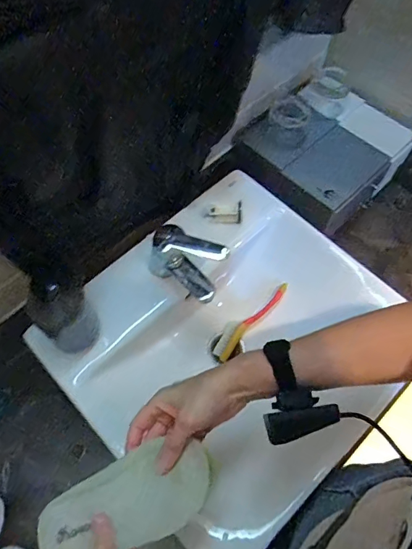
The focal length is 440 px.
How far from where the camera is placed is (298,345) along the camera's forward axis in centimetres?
44.8

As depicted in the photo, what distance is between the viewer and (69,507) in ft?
1.43

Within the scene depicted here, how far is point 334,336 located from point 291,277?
293 millimetres

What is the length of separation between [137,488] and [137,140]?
50.5 cm

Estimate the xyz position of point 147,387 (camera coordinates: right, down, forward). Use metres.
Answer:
(-0.087, 0.168, 0.661)

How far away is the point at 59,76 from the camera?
2.048 feet

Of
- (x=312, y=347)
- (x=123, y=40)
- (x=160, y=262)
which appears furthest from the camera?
(x=160, y=262)

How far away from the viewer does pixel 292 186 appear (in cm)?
80.5

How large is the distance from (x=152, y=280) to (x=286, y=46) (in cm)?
44.4

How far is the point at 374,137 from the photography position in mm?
815

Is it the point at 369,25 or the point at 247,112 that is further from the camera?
the point at 247,112

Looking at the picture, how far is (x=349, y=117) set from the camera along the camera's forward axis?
2.699 ft

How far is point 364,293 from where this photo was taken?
69.5 cm

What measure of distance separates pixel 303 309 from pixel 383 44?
431 millimetres

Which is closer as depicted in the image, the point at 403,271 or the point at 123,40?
the point at 123,40

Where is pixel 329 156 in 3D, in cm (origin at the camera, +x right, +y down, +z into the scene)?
(22.1, -21.1, 79.3)

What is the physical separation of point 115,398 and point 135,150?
1.277 feet

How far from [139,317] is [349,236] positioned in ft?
1.45

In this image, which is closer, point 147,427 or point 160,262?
point 147,427

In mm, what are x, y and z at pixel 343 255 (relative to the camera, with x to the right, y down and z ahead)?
(214, -29, 698)

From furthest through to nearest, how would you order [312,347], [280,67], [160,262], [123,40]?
[280,67] > [160,262] > [123,40] > [312,347]

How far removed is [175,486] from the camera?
17.61 inches

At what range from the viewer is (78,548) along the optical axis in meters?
0.42
